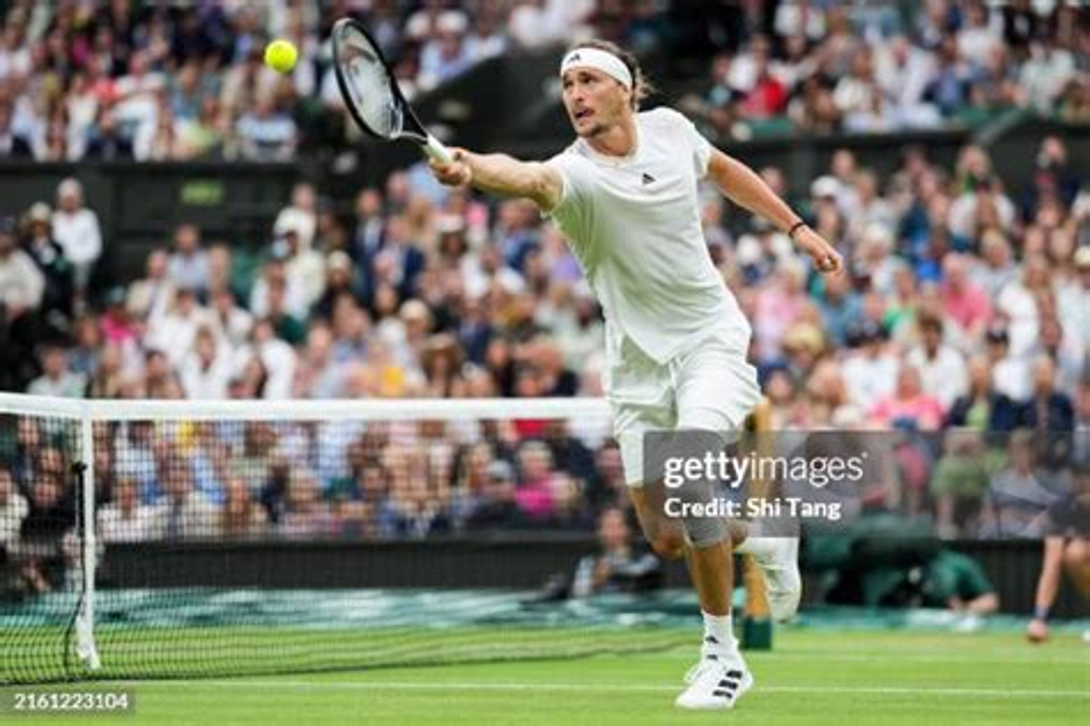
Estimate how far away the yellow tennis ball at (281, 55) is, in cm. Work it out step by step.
Edge pixels: (263, 55), (298, 55)
Physical size ≈ 15.5 cm
Size in pixels = 298 − 263 = 35 px
Focal length ≈ 2760 px
Depth = focal length × physical size ÷ size in pixels = 2760 × 15.5 ÷ 35 = 1222.3 cm
